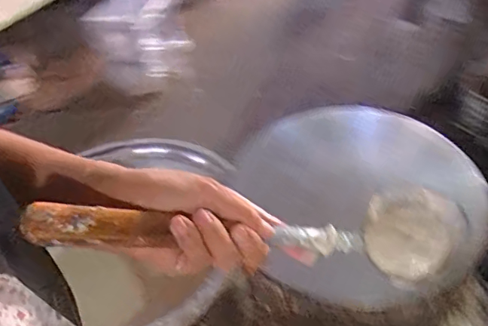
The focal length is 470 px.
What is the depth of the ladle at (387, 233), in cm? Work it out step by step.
Edges: (19, 230), (459, 230)
Physical size ~ 35.3 cm
Size in pixels = 459 - 19 = 440 px
Distance = focal length * physical size / size in pixels = 470 * 35.3 / 440 = 37.7 cm
